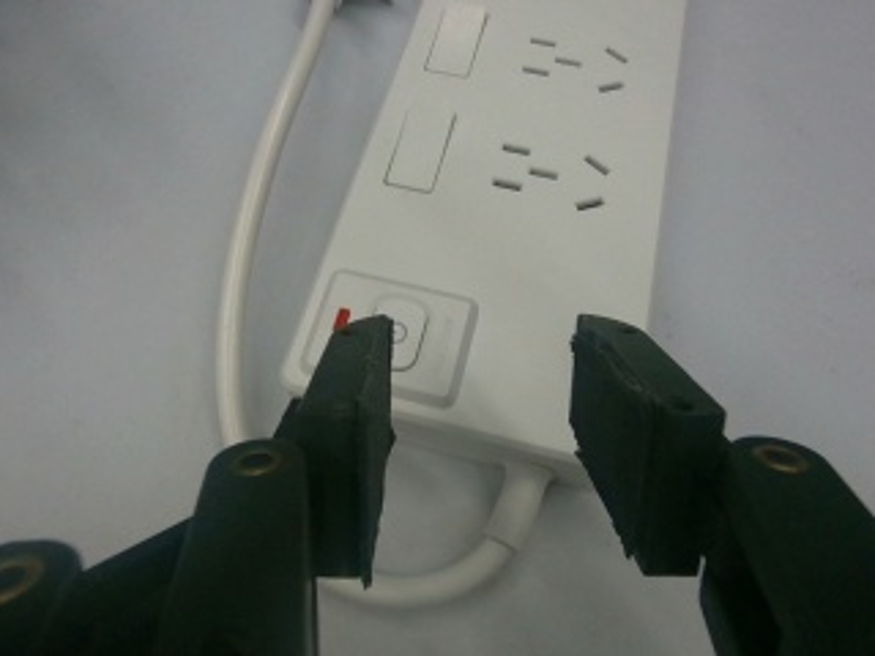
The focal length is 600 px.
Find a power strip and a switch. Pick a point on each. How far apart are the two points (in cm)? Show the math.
Power strip: pixel (493, 239), depth ≈ 15.7 cm
Switch: pixel (408, 318), depth ≈ 14.6 cm
Difference in the image plane ≈ 3.0 cm
Depth difference = 15.7 - 14.6 = 1.1 cm
Straight-line distance = √(difference in the image plane² + depth difference²) = √(3.0² + 1.1²) = 3.2 cm
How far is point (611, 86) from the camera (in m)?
0.179
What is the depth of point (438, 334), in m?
0.144
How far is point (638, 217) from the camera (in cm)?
16.0
